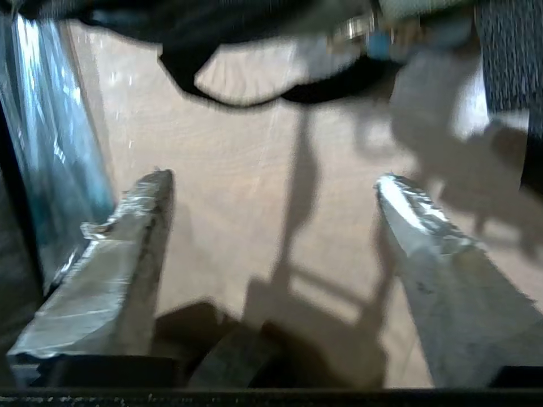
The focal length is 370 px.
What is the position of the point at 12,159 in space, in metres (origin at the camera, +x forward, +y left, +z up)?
(0.507, 0.381, 0.065)

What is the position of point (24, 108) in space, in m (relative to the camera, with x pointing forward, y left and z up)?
(0.482, 0.345, 0.133)

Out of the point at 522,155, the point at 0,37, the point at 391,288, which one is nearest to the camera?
the point at 522,155

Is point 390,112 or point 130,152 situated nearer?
point 390,112

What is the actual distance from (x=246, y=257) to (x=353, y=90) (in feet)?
0.715

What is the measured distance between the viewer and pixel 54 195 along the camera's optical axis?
0.512 metres

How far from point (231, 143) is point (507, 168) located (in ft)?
0.743

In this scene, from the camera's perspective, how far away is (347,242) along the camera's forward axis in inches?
12.54

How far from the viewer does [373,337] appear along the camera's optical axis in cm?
33.9

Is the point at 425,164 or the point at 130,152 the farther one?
the point at 130,152

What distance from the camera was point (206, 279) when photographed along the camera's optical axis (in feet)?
1.533

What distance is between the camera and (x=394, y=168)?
0.892 ft

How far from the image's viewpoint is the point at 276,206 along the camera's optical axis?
0.351 meters

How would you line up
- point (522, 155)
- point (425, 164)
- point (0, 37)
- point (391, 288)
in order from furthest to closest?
point (0, 37) → point (391, 288) → point (425, 164) → point (522, 155)

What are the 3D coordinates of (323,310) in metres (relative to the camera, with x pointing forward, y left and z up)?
(0.364, -0.051, -0.106)

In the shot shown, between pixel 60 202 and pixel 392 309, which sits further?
pixel 60 202

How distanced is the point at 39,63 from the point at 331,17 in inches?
19.17

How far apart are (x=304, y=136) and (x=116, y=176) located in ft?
1.062

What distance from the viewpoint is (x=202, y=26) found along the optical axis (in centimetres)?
14.4

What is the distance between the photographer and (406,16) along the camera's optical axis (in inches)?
5.04

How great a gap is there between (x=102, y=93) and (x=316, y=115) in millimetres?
315

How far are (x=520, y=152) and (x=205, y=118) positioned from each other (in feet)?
0.864

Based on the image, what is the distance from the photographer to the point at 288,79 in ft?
0.969
